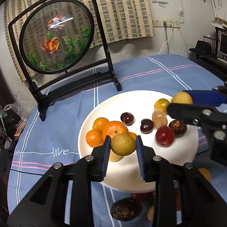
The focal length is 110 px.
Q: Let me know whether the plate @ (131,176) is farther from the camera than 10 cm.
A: yes
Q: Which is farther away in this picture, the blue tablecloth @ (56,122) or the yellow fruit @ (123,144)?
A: the blue tablecloth
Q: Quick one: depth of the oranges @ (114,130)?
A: 16.4 cm
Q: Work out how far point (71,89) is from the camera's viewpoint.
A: 40.9 cm
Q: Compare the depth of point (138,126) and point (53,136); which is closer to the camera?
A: point (138,126)
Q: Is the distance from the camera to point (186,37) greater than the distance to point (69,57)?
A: yes
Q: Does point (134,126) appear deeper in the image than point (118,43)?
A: no
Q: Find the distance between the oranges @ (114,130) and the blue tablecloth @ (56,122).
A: 26.1 cm
